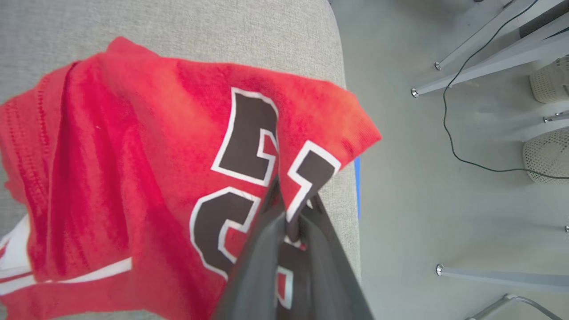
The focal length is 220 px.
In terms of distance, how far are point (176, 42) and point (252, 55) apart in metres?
0.070

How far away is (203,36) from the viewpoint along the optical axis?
0.204 meters

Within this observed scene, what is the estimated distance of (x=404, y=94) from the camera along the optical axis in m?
1.041

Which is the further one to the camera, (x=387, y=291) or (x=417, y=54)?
(x=417, y=54)

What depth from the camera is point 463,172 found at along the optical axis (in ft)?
3.641

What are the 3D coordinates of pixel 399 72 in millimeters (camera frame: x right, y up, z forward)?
(578, 425, 1063)

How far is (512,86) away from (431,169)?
2.976 ft

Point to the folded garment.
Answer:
[133,147]

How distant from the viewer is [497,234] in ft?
3.622

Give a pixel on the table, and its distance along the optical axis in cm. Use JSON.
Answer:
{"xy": [178, 26], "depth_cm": 19.6}

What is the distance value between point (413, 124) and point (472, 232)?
62.4 cm

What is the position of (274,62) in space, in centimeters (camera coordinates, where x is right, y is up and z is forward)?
(-0.8, 10.2, 23.1)

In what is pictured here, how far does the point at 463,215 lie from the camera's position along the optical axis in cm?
105.5

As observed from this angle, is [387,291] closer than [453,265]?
Yes

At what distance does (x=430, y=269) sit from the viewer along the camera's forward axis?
94.4cm

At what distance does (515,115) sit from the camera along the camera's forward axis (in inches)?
50.30

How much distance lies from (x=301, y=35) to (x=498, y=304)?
155.7 cm

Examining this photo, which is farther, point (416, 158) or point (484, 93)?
point (484, 93)

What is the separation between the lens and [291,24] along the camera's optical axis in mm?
252
